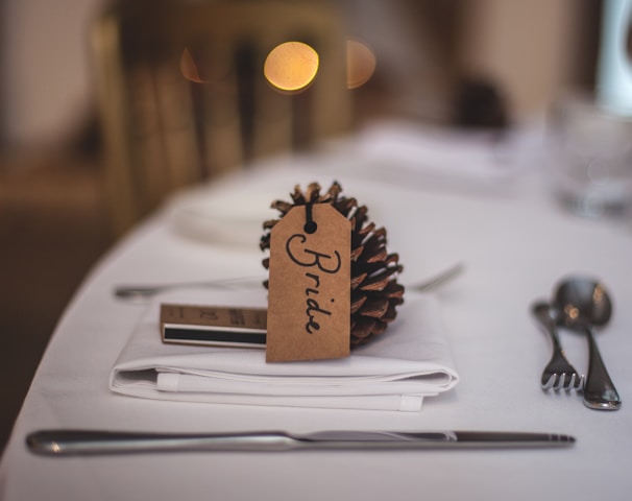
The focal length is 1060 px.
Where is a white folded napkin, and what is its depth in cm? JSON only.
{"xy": [291, 382], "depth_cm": 49.8}
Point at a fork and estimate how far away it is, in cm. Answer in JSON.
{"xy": [558, 358], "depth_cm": 53.4}
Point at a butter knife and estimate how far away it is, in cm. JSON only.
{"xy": [276, 443], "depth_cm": 46.7}
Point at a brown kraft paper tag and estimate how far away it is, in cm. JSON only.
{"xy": [310, 285], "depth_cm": 50.2}
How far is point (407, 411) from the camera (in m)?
0.496
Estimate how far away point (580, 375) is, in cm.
52.5
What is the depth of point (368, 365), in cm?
49.8
